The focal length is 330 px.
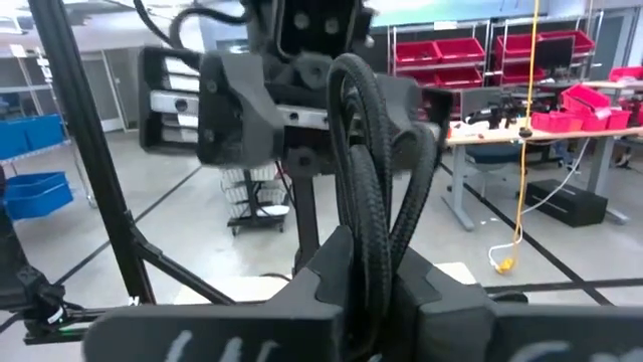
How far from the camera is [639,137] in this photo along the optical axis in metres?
3.189

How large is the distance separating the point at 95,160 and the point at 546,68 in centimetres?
444.7

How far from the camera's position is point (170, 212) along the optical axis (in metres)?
3.460

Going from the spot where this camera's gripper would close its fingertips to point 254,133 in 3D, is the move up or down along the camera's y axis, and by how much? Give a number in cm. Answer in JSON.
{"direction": "up", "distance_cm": 4.1}

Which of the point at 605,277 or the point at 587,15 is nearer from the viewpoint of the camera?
the point at 605,277

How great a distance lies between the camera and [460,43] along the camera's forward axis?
420.7cm

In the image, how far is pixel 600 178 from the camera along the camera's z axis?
9.053ft

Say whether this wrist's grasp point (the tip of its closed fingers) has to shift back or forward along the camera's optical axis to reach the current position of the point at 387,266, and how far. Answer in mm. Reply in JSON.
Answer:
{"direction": "back", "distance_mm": 37}

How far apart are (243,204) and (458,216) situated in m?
1.880

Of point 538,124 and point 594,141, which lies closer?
point 538,124

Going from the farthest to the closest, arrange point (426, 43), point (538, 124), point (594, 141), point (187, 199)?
1. point (426, 43)
2. point (187, 199)
3. point (594, 141)
4. point (538, 124)

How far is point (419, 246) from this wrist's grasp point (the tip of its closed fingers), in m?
2.525

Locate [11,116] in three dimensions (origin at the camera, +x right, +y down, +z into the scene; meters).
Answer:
(-3.179, -0.682, 3.283)

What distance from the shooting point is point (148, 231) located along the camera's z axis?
306.5 cm

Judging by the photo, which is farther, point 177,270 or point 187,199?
point 187,199

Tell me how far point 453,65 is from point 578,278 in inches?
118.11

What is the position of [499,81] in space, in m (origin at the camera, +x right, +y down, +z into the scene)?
(2.398, -1.363, 4.348)

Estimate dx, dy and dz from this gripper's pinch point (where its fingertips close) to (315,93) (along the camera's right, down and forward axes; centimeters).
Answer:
(-1.4, -6.8, 6.9)

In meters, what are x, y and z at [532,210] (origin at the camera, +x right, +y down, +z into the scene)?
(1.879, 0.248, 2.869)

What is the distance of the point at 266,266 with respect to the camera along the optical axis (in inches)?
93.81

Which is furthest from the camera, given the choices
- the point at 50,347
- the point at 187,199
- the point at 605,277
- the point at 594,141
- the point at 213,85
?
the point at 187,199

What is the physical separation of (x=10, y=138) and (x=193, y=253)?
2.014m

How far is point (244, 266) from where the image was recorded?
2402 mm

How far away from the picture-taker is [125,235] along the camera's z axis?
2.006 ft

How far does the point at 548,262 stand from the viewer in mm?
2162

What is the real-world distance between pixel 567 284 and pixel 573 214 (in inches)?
33.29

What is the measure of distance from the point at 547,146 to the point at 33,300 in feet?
15.154
